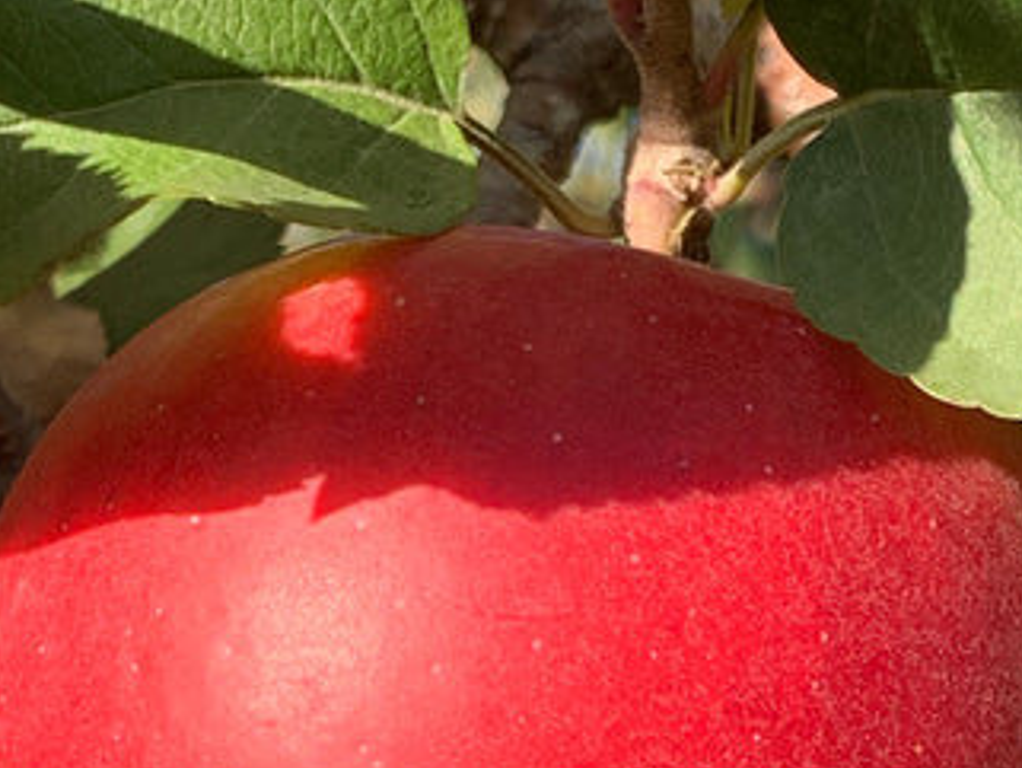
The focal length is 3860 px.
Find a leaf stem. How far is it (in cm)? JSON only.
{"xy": [539, 183], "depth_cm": 27.3}
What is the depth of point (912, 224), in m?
0.256
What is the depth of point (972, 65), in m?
0.255
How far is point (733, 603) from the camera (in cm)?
24.2
